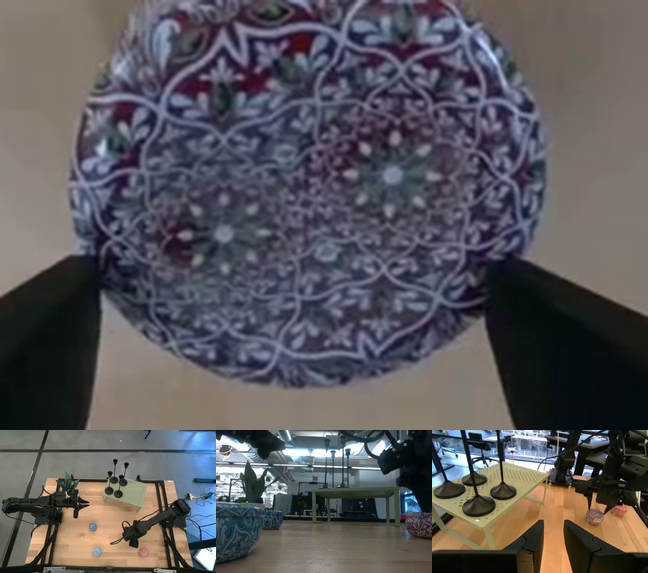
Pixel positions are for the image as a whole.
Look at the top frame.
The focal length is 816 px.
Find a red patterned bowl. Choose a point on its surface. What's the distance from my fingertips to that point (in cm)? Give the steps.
Where the fingertips would meet: at (308, 293), depth ≈ 10.9 cm
Red patterned bowl: at (306, 161), depth ≈ 9.9 cm
Forward = object depth - fingertip depth = 9.9 - 10.9 = -1.0 cm
Right of the fingertips ≈ -0.1 cm
Down from the fingertips ≈ -1.8 cm
Straight-line distance = √(forward² + right² + down²) = √((-1.0)² + (-0.1)² + (-1.8)²) = 2.1 cm
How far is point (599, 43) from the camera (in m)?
0.13
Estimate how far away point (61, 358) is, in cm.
8.7
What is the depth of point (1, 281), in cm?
15.1
